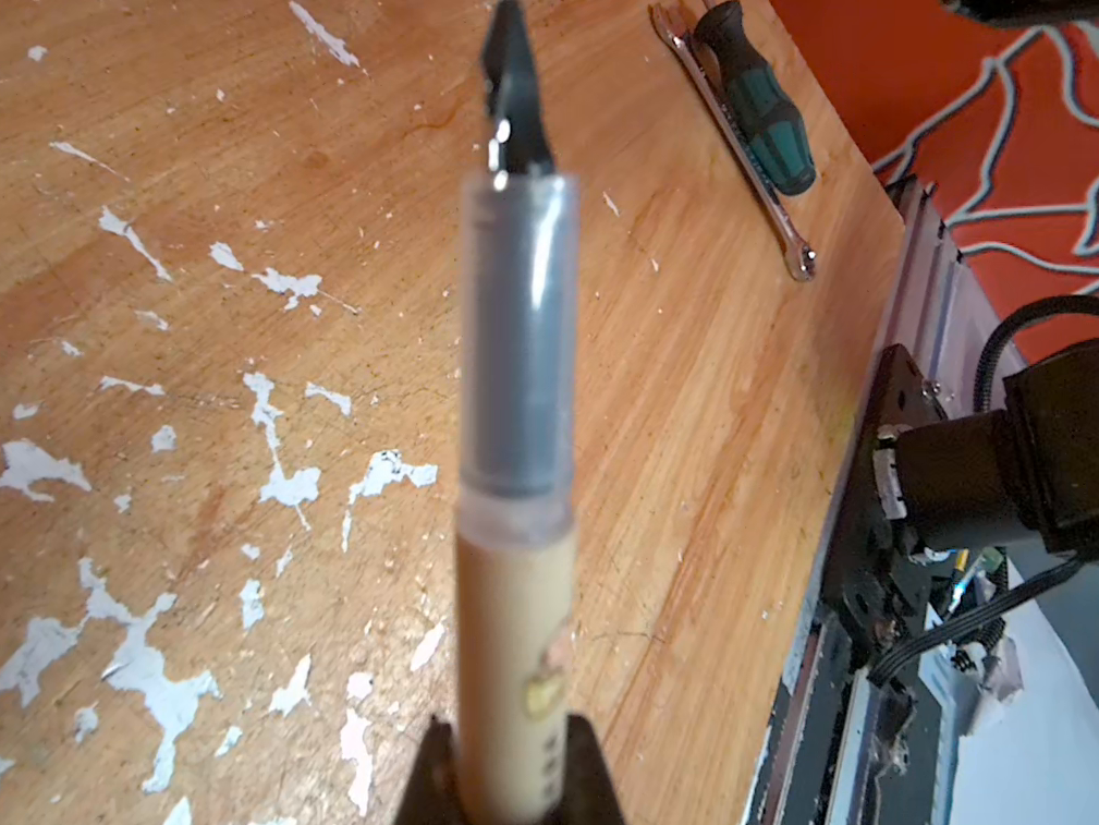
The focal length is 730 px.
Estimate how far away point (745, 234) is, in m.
0.397
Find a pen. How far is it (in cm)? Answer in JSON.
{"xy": [523, 459], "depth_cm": 6.3}
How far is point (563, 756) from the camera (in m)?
0.073
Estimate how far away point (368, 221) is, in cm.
24.3
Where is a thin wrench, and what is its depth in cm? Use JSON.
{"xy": [798, 254], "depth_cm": 41.4}
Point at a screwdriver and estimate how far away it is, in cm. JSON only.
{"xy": [762, 109], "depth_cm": 40.6}
